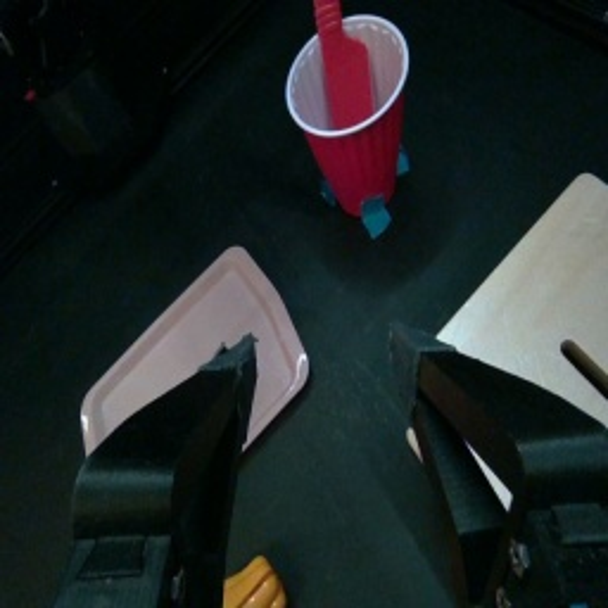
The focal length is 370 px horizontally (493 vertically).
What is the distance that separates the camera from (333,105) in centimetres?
35.5

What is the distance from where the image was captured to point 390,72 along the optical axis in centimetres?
32.5

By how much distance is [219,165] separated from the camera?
492 mm

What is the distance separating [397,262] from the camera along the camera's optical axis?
36.5 cm

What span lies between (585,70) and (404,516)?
1.243ft

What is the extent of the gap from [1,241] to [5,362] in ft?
0.540

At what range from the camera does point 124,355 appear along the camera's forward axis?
411 mm

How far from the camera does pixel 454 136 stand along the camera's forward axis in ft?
1.303

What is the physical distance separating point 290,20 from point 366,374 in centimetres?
43.1

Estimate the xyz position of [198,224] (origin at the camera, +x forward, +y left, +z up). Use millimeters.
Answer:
(464, 134, 73)

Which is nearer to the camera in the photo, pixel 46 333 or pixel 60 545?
pixel 60 545

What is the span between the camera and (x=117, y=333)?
439 millimetres

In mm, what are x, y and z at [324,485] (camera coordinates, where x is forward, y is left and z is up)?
(310, -15, -115)

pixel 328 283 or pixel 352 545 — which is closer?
pixel 352 545

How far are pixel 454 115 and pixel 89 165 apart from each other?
0.492 metres

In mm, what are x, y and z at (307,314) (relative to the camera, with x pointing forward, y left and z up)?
(372, -2, -9)

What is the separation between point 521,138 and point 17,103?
2.168 feet

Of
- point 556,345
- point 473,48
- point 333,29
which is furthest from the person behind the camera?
point 473,48

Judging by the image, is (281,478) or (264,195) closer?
(281,478)

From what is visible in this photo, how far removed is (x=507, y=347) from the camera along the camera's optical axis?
245mm

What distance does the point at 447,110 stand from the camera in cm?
41.3

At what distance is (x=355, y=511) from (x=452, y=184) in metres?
0.255

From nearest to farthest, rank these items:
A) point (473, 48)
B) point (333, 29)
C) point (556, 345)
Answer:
1. point (556, 345)
2. point (333, 29)
3. point (473, 48)
